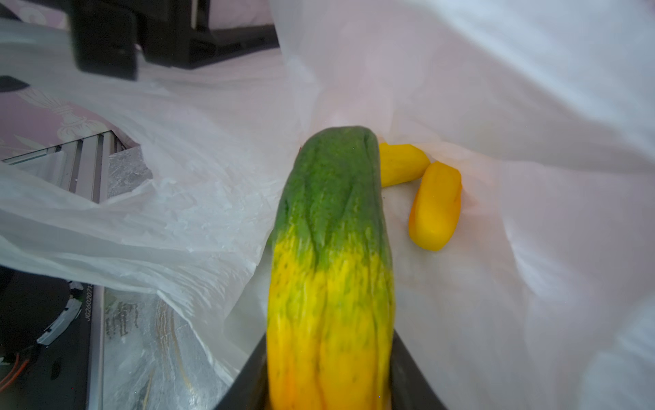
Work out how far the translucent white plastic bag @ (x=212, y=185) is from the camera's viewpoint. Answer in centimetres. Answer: 14.9
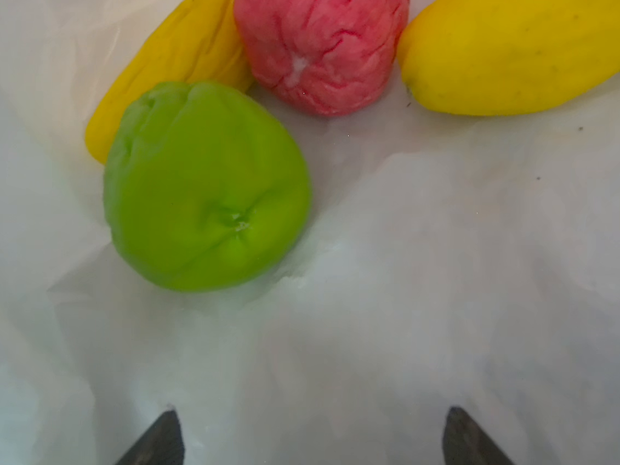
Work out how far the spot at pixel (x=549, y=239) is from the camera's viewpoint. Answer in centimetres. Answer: 13.3
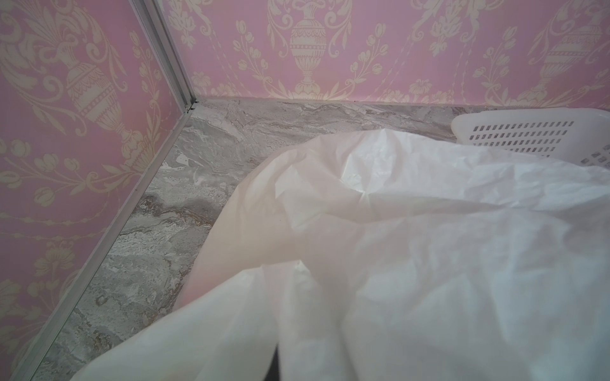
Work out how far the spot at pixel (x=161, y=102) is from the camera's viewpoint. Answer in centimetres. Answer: 50.8
